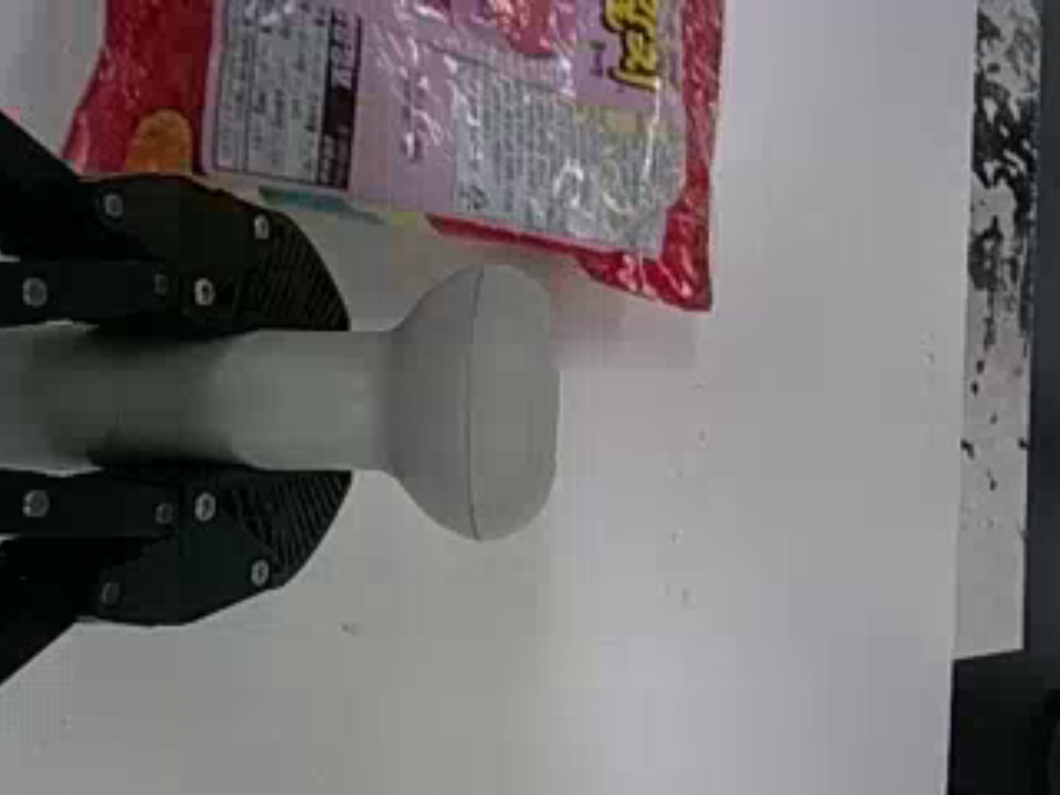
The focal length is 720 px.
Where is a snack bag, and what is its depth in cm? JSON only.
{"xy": [498, 117], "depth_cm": 26.0}
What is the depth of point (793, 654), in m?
0.391
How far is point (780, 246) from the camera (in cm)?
39.1
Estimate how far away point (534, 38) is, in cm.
27.0
